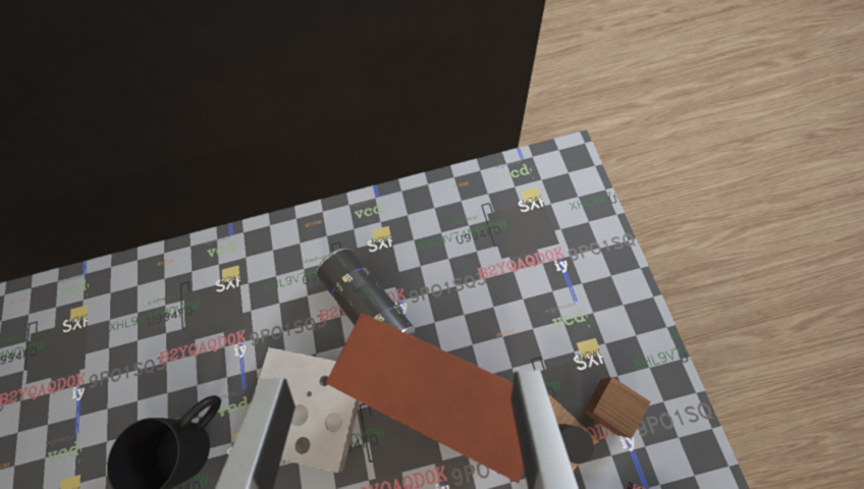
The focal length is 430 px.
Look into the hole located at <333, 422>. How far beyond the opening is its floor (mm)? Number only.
5
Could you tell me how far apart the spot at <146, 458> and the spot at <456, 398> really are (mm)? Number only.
418
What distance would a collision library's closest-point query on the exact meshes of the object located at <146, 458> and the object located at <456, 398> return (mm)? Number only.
182
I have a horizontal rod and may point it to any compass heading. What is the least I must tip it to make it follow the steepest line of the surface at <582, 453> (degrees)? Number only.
0
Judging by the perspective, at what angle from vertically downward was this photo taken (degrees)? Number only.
21
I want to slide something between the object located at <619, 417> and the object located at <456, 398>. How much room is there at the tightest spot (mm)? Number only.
75
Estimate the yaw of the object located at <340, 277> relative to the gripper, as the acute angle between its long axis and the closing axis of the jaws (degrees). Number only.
52
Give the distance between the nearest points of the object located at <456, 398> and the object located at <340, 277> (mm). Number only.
5
